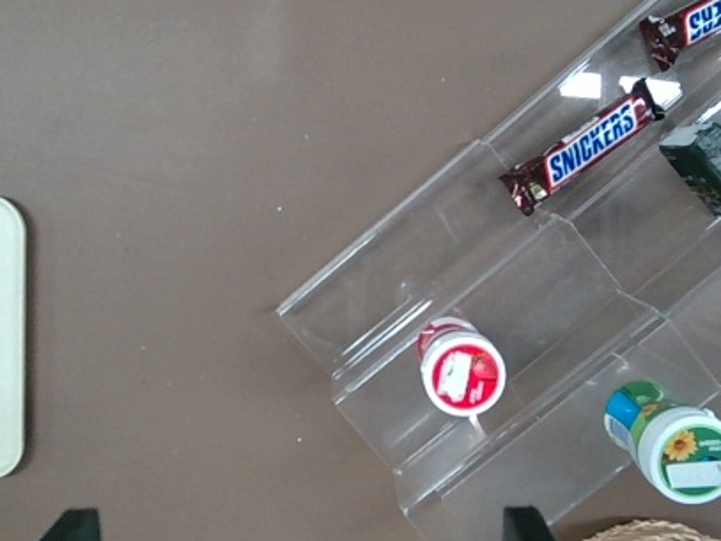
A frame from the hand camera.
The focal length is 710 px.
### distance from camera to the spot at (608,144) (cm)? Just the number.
51.8

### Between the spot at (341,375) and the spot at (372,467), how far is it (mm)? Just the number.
90

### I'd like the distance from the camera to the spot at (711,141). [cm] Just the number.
49.0

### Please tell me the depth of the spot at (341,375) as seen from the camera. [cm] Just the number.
60.3

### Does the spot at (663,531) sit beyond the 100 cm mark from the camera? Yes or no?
No.

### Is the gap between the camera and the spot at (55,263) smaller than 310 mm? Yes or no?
No.

